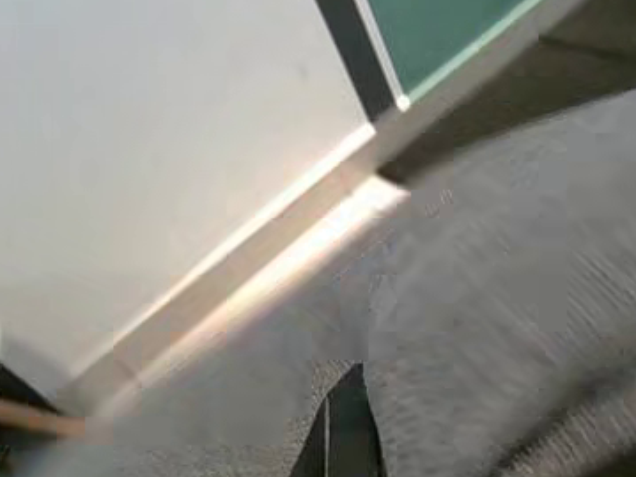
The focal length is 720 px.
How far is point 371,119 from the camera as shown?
1.377m

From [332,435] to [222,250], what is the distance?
1244 millimetres

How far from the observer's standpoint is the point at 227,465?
108 millimetres

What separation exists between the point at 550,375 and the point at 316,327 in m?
0.072

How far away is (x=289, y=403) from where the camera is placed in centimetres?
11.9

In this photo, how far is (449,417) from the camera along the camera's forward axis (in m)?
0.072

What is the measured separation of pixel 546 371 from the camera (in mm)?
70

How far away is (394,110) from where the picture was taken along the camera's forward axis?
139.2 centimetres

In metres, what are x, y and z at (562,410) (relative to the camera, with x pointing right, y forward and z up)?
(0.024, 0.069, -0.017)

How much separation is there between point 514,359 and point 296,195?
1.279 meters

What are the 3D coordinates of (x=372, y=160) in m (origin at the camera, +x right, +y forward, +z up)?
(0.106, 1.397, 0.148)

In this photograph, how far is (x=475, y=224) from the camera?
0.293ft

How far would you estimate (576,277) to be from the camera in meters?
0.073

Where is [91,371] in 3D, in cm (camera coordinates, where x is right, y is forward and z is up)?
(-39.4, 124.5, -23.2)

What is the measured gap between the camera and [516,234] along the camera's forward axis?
80mm
